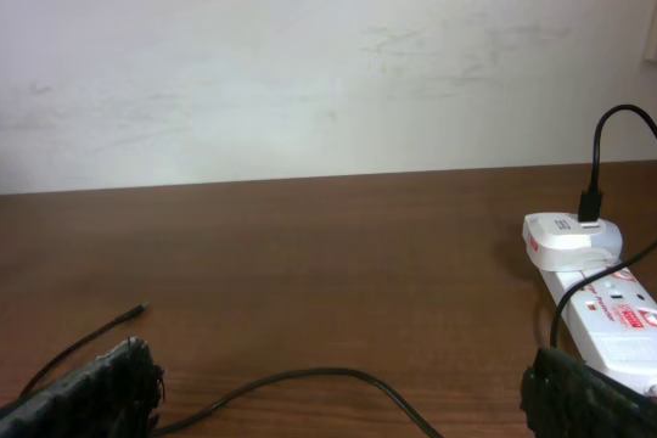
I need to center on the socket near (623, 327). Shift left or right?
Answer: Right.
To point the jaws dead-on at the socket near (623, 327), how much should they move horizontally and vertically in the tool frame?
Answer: Right 0.197 meters; down 0.115 meters.
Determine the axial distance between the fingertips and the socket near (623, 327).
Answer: ~0.149 meters.
